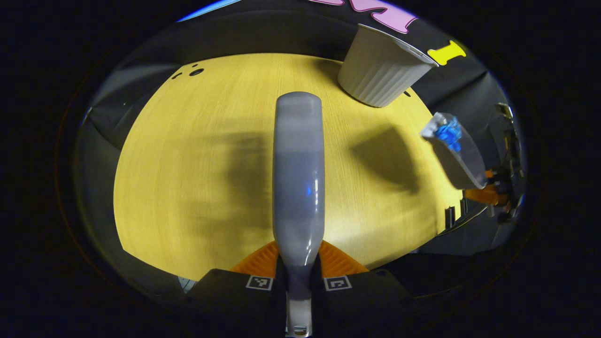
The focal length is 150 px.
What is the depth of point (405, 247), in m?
0.21
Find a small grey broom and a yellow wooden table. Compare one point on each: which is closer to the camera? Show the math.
Small grey broom: at (298, 178), depth ~ 10.6 cm
Yellow wooden table: at (197, 178), depth ~ 19.9 cm
Compare the depths: 10.6 < 19.9
Answer: small grey broom
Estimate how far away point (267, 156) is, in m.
0.23
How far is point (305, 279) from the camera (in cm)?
9.0
